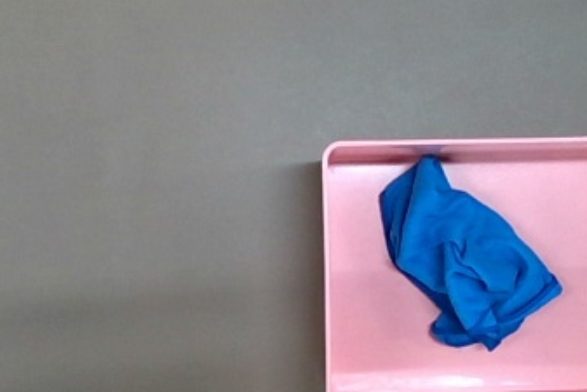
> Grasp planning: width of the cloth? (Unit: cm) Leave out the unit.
9.4
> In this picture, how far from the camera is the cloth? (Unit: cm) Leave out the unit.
57.1
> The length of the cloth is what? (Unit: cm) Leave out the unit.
17.1
